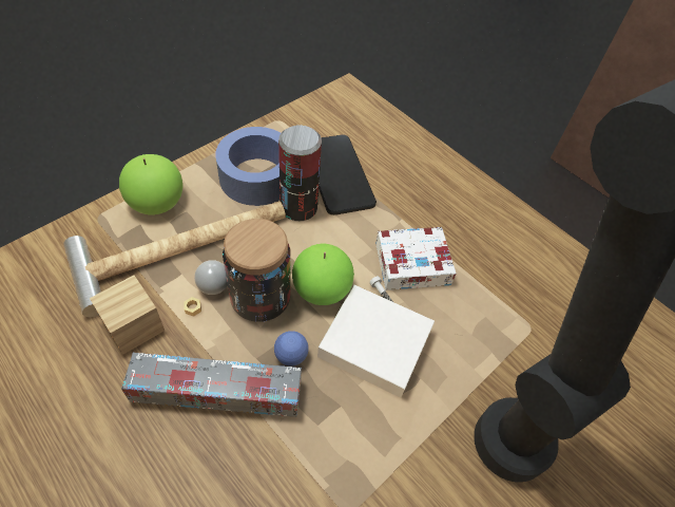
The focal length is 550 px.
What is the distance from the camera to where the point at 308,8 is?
93.86 inches

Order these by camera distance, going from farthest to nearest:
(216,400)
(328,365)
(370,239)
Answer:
(370,239), (328,365), (216,400)

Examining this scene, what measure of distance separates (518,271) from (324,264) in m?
0.28

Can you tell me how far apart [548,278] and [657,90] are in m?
0.48

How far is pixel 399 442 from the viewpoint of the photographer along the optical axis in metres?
0.59

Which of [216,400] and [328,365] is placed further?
[328,365]

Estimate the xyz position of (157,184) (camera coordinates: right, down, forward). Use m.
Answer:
(-0.232, -0.089, 0.700)

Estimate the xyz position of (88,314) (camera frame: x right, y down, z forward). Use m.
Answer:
(-0.297, 0.072, 0.646)

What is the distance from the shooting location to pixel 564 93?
2.15m

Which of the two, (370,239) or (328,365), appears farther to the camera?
(370,239)

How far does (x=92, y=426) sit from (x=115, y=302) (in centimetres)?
13.3

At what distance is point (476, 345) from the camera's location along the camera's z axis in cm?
66.9

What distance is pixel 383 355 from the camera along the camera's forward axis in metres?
0.62

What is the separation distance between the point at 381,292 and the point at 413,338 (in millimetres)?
82

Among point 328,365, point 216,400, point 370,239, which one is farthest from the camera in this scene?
point 370,239

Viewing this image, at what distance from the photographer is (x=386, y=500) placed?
0.56 metres

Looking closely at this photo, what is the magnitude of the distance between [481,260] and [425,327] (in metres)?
0.16

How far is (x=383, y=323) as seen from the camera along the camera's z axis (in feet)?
2.12

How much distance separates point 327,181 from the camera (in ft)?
2.63

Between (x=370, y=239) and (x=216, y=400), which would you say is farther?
(x=370, y=239)

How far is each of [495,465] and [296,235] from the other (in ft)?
1.23

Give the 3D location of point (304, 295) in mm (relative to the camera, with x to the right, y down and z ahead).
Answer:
(-40, 50, 653)

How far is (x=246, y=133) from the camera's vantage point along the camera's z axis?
79.2 centimetres
